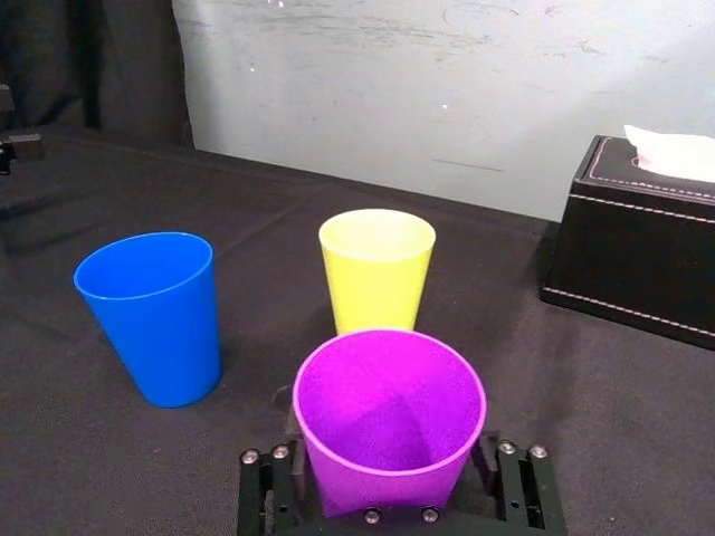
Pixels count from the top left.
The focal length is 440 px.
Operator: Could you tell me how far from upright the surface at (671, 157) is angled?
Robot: around 55 deg
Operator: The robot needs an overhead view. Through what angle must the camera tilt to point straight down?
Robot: around 58 deg
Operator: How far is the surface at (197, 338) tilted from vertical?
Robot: around 6 deg
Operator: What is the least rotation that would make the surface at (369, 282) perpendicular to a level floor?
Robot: around 5 deg
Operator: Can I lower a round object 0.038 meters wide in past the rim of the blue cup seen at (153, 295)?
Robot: yes
